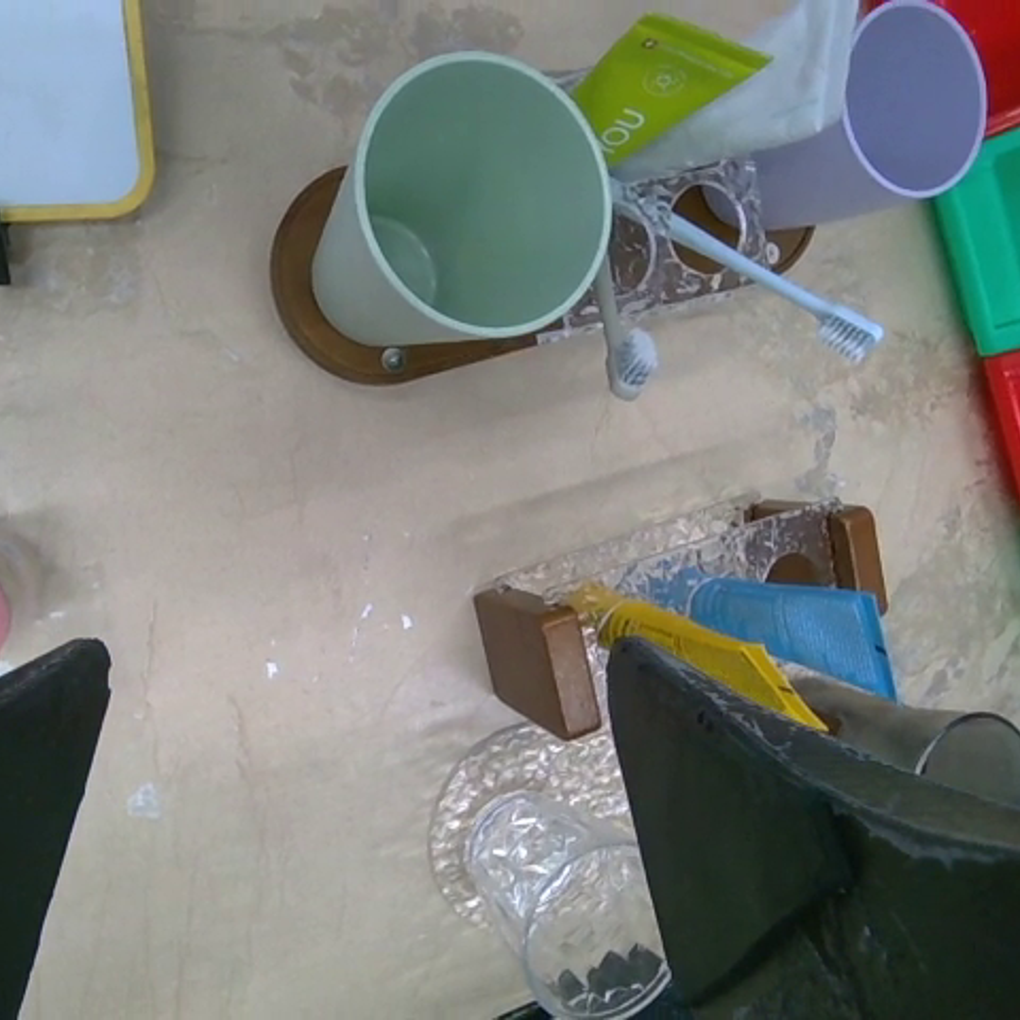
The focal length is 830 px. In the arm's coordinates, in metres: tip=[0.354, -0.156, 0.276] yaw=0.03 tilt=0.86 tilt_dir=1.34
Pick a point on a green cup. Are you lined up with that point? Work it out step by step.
Green cup: pixel (468, 224)
Going straight down, the gripper lands at: (219, 565)
Offset right in the image: about 0.092 m
Offset up in the image: about 0.145 m
Image right, in the arm's axes = (cos(yaw), sin(yaw)) = (cos(0.03), sin(0.03)) = (1.000, 0.030)
Image up, in the arm's axes = (-sin(yaw), cos(yaw)) = (-0.030, 1.000)
Move = offset right * image right + offset up * image up = 0.092 * (1.000, 0.030) + 0.145 * (-0.030, 1.000) = (0.088, 0.148) m
New position = tip + move = (0.354, -0.156) + (0.088, 0.148) = (0.442, -0.008) m
Length of the move = sqrt(0.088^2 + 0.148^2) = 0.172 m
Lined up (within 0.02 m)? 0.172 >= 0.02, so no
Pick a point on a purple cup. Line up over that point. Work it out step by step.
Purple cup: pixel (908, 137)
Going straight down, the gripper lands at: (219, 565)
Offset right in the image: about 0.293 m
Offset up in the image: about 0.197 m
Image right, in the arm's axes = (cos(yaw), sin(yaw)) = (cos(0.03), sin(0.03)) = (1.000, 0.030)
Image up, in the arm's axes = (-sin(yaw), cos(yaw)) = (-0.030, 1.000)
Move = offset right * image right + offset up * image up = 0.293 * (1.000, 0.030) + 0.197 * (-0.030, 1.000) = (0.287, 0.206) m
New position = tip + move = (0.354, -0.156) + (0.287, 0.206) = (0.641, 0.050) m
Length of the move = sqrt(0.287^2 + 0.206^2) = 0.353 m
Lined up before the move (within 0.02 m)? 0.353 >= 0.02, so no
